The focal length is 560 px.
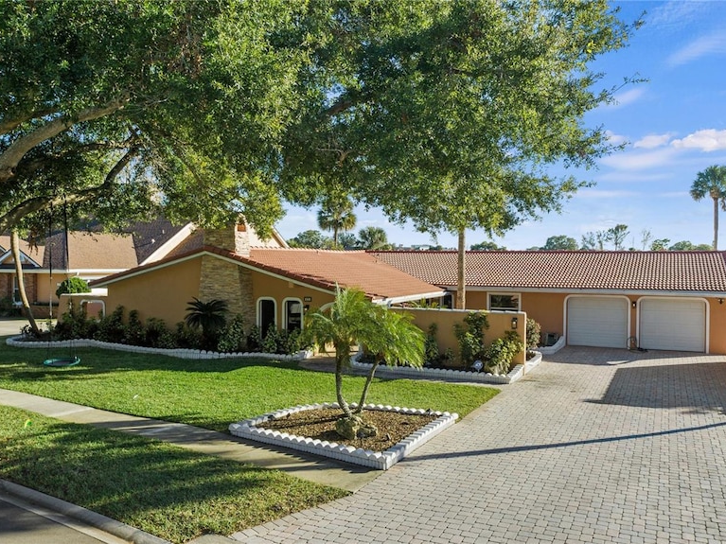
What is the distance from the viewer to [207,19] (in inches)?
362

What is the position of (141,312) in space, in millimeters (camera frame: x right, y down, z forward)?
(-8390, 1545, 21807)

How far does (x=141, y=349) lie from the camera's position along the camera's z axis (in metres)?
20.0

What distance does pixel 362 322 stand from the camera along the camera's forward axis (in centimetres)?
977

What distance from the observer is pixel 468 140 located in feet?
36.1

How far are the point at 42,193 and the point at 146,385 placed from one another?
6.03 m

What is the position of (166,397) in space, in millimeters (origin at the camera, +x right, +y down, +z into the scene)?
(-4403, 2823, 12853)

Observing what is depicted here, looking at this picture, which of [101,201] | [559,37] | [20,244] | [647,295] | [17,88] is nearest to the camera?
[17,88]

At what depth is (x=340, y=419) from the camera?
10028 millimetres

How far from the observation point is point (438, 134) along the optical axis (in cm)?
1098

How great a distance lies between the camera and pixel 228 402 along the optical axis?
491 inches

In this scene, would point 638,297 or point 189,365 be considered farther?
point 638,297

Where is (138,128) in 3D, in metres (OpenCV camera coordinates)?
(-4.88, -3.14, 12.51)

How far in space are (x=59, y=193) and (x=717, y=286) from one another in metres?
21.7

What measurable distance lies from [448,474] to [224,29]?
7.80m

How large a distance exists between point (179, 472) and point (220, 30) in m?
6.74

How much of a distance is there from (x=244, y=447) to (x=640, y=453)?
659 centimetres

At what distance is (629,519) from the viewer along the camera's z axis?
265 inches

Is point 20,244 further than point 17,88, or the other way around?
point 20,244

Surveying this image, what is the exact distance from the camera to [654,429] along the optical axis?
35.1ft

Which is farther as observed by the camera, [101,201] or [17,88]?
[101,201]

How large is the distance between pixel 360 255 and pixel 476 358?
44.3 feet

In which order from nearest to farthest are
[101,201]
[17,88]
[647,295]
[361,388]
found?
1. [17,88]
2. [361,388]
3. [101,201]
4. [647,295]
